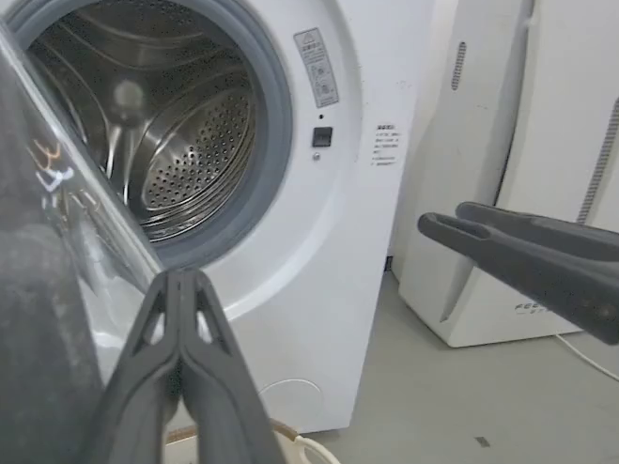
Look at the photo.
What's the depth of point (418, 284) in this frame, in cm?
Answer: 106.8 cm.
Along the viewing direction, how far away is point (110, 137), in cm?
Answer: 78.9 cm.
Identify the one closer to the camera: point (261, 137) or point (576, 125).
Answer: Point (261, 137).
